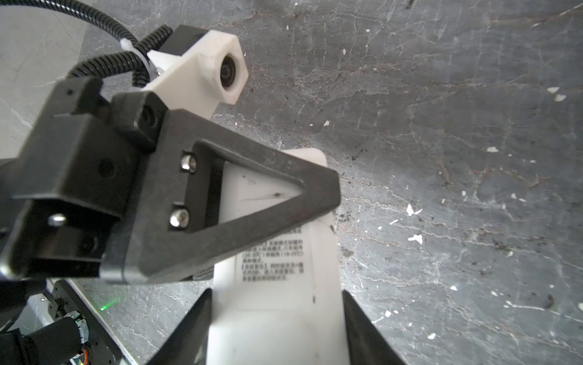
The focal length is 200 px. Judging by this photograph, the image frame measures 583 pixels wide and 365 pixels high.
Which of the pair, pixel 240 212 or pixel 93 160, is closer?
pixel 93 160

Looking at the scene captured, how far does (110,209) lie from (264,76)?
21.8cm

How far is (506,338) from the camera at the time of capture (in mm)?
164

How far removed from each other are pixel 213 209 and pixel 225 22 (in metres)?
0.27

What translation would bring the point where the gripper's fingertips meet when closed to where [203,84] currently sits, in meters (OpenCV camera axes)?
(-0.046, -0.108, 0.032)

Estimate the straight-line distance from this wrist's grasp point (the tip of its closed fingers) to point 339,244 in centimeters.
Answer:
13.2

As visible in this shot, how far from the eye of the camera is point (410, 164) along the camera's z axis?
0.19m

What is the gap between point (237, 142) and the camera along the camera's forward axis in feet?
0.29

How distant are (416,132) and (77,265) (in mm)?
238

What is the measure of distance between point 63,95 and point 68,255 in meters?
0.05

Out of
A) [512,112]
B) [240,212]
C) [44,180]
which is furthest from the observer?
[512,112]

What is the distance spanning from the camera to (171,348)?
0.199 feet

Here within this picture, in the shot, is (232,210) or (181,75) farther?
(181,75)

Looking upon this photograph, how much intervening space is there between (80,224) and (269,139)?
0.19 metres

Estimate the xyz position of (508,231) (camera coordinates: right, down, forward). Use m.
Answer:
(0.184, 0.036, 0.163)

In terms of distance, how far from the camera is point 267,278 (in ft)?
0.26

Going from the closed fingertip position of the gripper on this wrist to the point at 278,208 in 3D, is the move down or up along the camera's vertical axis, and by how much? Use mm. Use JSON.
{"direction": "up", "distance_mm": 41}

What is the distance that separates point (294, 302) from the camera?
77 millimetres

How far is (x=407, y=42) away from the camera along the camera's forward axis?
18.9 cm

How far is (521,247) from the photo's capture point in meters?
0.16

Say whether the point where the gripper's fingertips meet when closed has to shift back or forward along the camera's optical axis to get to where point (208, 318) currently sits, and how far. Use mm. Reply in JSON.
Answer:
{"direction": "back", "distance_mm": 18}

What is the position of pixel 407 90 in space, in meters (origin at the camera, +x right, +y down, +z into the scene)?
(0.120, -0.081, 0.189)

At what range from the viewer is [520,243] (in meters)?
0.16

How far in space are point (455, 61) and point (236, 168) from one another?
211mm

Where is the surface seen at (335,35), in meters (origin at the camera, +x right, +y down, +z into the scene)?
(0.059, -0.144, 0.212)

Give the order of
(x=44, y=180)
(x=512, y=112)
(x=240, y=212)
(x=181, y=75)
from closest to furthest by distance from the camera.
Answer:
1. (x=44, y=180)
2. (x=240, y=212)
3. (x=181, y=75)
4. (x=512, y=112)
